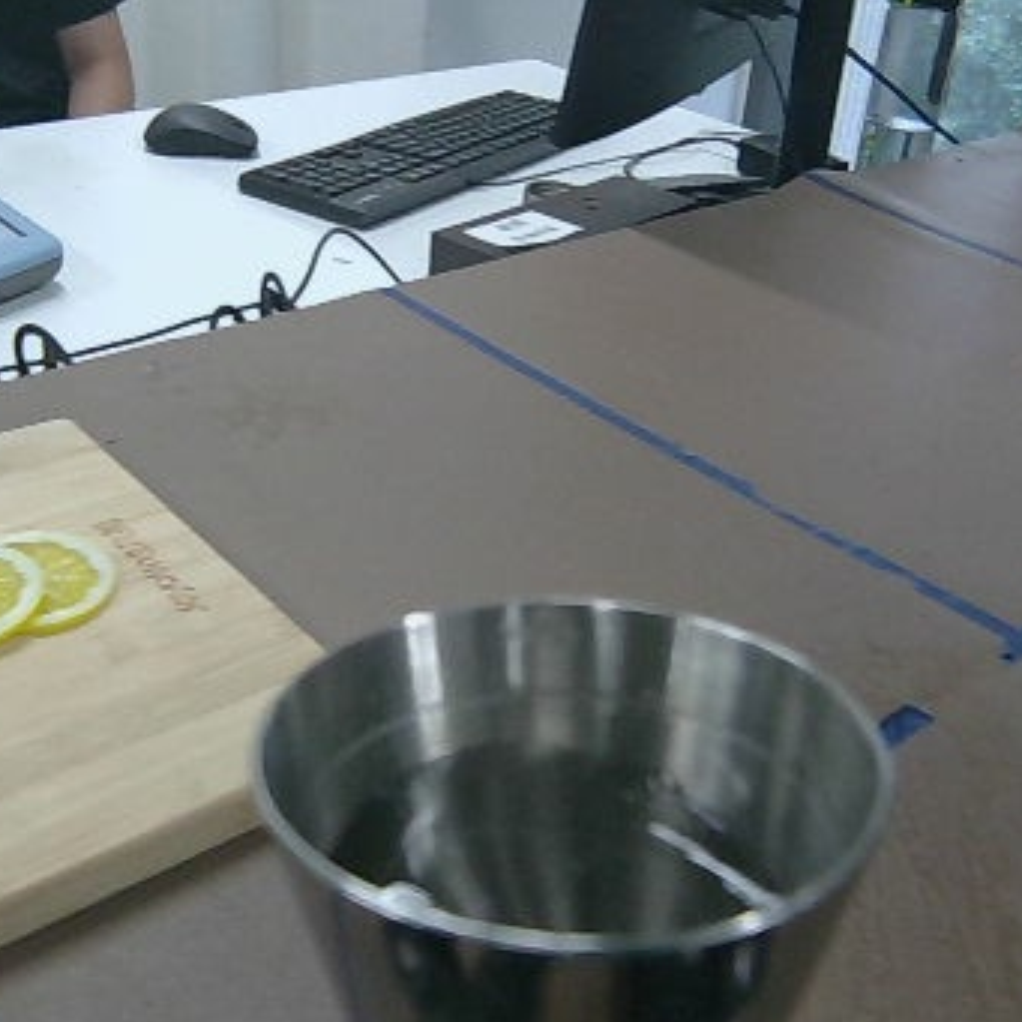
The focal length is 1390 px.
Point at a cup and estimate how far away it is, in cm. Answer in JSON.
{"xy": [576, 828], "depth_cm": 14.0}
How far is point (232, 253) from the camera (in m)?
1.100
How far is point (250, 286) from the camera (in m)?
1.042
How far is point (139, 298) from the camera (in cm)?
101.0
